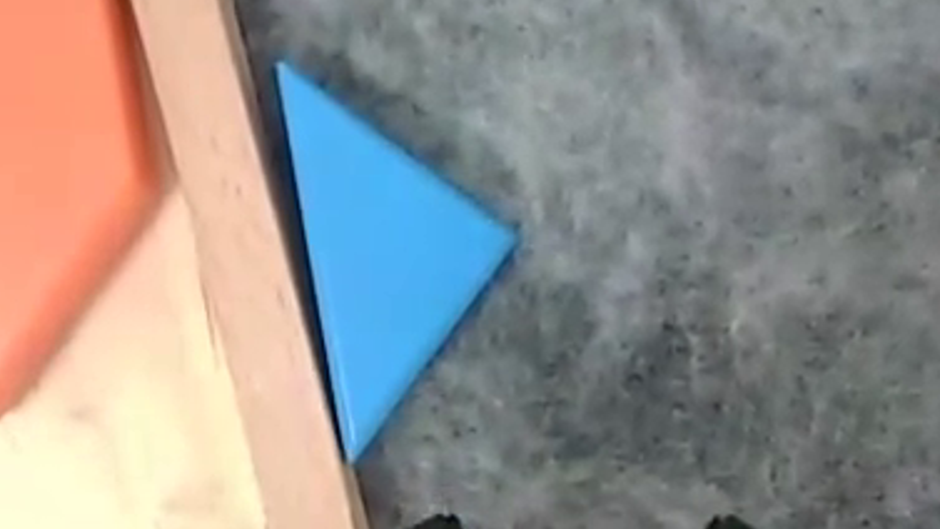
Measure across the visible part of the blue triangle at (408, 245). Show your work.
Actual size ≈ 2.5 cm
Edges: (311, 263), (510, 227)
Size in pixels = √((510 - 311)² + (263 - 227)²) = 202 px
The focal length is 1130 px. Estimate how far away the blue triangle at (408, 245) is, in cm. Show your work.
Depth = focal length · actual size / size in pixels = 1130 · 2.5 / 202 = 14.0 cm
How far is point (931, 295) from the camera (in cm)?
14.7
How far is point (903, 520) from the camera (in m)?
0.150
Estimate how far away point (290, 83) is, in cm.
13.5
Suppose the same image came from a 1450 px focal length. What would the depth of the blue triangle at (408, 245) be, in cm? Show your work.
Depth = focal length · actual size / size in pixels = 1450 · 2.5 / 202 = 17.9 cm
